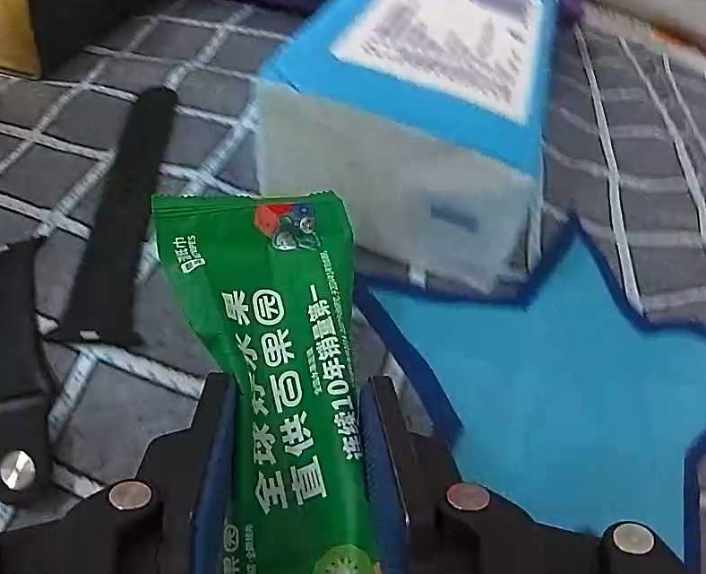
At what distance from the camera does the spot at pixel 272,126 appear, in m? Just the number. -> 0.164
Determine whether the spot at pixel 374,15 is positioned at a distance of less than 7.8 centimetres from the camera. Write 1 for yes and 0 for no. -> 0
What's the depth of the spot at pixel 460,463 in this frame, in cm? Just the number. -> 14.6
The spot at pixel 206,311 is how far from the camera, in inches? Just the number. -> 5.0
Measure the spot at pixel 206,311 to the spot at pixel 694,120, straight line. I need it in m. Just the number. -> 0.332
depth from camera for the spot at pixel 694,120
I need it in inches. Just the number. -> 11.8
